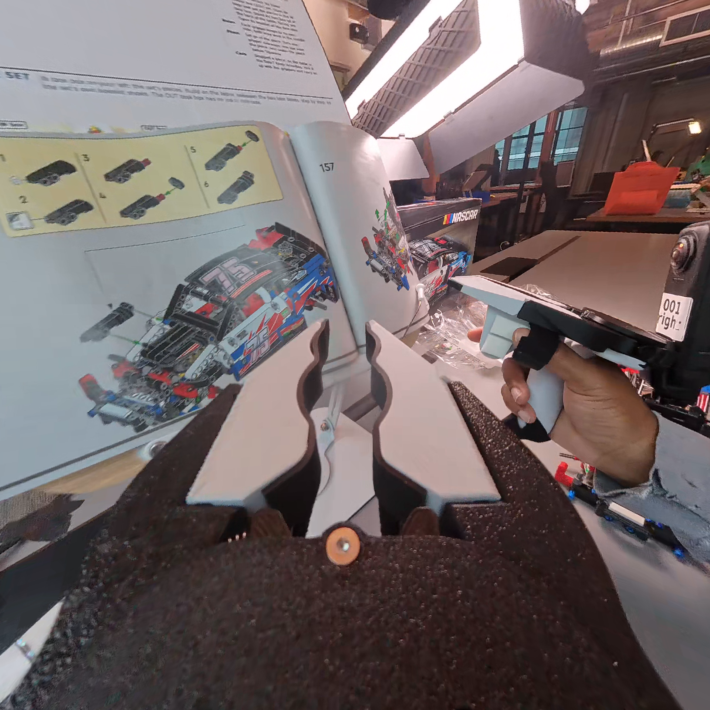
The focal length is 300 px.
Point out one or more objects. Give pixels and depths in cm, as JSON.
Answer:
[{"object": "desk", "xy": [653, 599], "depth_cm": 23.7}]

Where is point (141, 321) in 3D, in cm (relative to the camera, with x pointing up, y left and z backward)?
(2.1, 13.7, -19.0)

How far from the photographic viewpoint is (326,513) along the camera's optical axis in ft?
1.036

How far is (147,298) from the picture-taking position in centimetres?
19.2

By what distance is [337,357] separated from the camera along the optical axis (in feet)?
0.797

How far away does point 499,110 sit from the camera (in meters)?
0.456

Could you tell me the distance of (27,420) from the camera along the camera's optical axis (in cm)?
16.5

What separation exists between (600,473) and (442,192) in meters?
3.060

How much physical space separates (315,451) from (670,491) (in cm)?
29.2

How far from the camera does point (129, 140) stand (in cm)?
19.2

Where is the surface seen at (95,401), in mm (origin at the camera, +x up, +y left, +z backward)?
(-27, 155, -178)

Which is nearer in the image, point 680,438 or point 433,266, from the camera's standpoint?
point 680,438

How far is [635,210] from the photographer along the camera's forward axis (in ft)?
6.746

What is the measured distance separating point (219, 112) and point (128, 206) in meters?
0.108

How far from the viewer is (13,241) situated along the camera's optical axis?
0.164 meters

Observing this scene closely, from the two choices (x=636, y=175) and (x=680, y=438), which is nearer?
(x=680, y=438)

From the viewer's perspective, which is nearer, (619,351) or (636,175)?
(619,351)

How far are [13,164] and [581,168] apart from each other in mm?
6746
